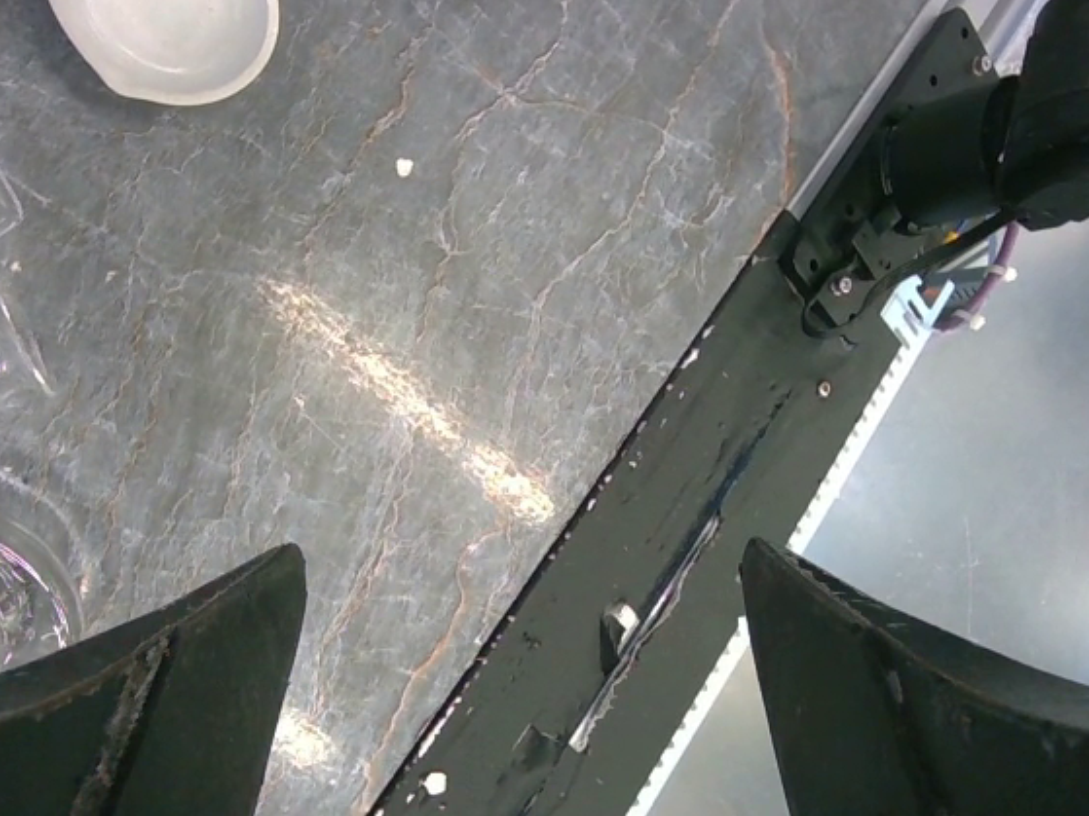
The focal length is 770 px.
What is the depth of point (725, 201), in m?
0.37
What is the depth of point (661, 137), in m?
0.35
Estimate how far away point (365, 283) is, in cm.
29.0
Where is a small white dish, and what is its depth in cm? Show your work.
Position in the image: (166, 47)
Opposite edges: (78, 49), (271, 49)
Span in pixels = 271 - 78 = 193 px
True span ~ 5.6 cm
Distance = focal length * true span / span in pixels = 770 * 5.6 / 193 = 22.3 cm
